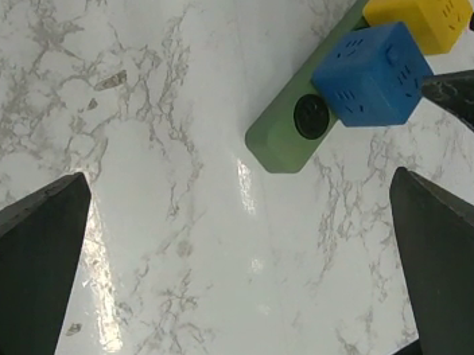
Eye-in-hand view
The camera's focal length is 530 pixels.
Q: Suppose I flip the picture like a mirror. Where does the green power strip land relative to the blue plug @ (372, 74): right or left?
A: right
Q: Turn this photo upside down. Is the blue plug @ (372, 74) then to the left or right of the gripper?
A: left
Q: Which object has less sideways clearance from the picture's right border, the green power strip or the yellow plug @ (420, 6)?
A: the yellow plug
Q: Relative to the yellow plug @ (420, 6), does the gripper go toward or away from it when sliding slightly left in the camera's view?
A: away from
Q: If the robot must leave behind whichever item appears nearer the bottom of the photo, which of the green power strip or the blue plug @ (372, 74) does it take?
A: the blue plug
